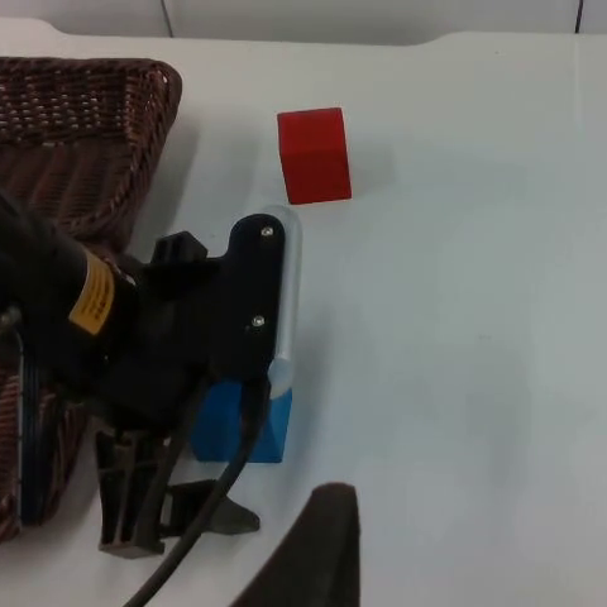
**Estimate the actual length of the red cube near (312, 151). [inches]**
3 inches.

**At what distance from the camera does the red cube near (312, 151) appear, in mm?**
548 millimeters.

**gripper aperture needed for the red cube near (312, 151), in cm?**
5 centimeters.

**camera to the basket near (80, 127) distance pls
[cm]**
61 centimeters.

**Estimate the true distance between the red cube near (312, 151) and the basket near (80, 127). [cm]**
20 centimeters.

